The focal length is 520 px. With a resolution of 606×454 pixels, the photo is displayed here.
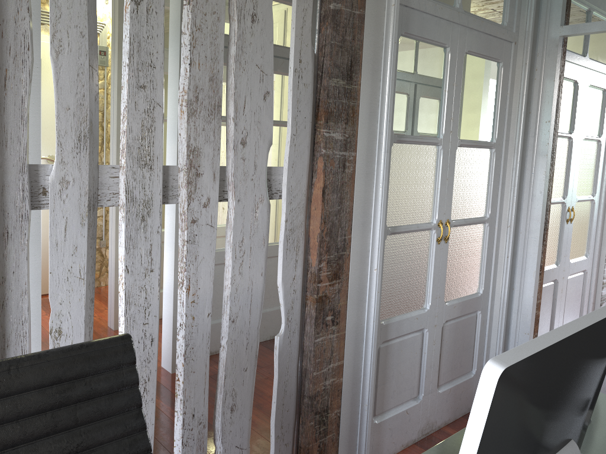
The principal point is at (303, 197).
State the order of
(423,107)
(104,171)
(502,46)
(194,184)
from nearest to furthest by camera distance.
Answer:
(104,171)
(194,184)
(423,107)
(502,46)

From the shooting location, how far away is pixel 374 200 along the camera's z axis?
7.07 feet

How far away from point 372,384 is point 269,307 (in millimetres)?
1759

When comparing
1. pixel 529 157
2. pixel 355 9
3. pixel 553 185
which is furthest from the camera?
pixel 553 185

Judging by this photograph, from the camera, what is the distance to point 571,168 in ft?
11.7

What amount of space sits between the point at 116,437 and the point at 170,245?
7.00 feet

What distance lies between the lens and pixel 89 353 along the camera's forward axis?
114cm

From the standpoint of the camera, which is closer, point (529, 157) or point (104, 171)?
point (104, 171)

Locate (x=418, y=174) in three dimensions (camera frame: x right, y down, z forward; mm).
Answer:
(537, -108, 2445)

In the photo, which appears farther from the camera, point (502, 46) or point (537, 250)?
point (537, 250)

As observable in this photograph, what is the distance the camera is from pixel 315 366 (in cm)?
204

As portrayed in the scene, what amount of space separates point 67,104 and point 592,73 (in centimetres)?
349

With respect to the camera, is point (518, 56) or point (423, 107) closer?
point (423, 107)

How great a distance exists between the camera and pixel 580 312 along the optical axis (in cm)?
401

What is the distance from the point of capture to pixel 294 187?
1.92 metres

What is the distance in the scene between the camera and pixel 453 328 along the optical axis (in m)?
2.80

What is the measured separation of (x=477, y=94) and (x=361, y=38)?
98 centimetres

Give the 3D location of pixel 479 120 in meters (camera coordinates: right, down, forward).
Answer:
(0.93, -0.40, 2.75)

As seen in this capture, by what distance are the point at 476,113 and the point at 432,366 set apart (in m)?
1.32

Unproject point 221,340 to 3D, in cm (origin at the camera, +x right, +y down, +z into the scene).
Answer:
(-28, 49, 180)

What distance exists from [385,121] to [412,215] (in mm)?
541

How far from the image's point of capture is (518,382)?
688 millimetres

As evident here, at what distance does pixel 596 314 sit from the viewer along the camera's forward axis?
90cm
